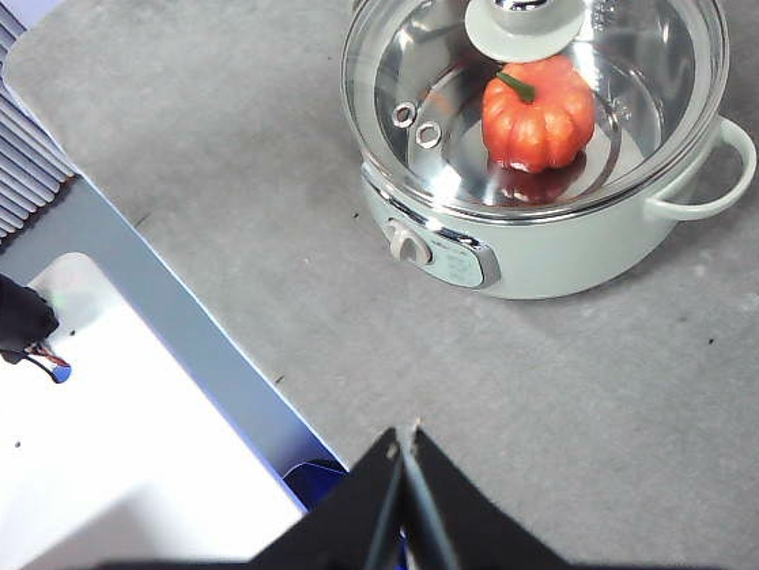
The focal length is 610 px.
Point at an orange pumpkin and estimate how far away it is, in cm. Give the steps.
Position in the image: (539, 114)
Edges: (483, 125), (593, 105)
Size in the image = sqrt((593 - 483)^2 + (125 - 105)^2) = 112 px
Actual size ≈ 7.4 cm
Distance from the camera = focal length * actual size / size in the image = 610 * 7.4 / 112 = 40.3 cm
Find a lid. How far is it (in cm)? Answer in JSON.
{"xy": [652, 57], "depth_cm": 43.5}
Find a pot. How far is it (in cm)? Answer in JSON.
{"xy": [497, 231], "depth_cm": 36.8}
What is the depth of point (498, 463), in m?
0.443
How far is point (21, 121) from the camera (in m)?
1.398
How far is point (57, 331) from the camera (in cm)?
55.2
